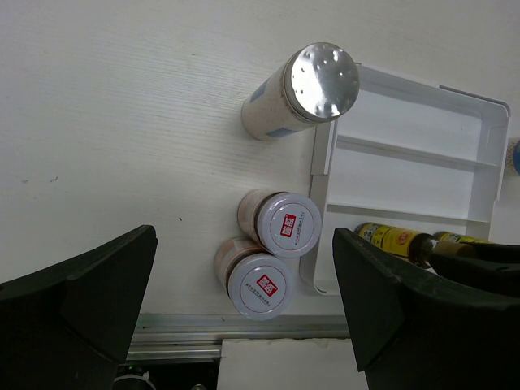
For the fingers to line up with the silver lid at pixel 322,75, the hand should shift 5.5 cm right.
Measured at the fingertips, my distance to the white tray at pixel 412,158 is 36.9 cm.
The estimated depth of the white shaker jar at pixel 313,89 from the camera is 23.4 cm.
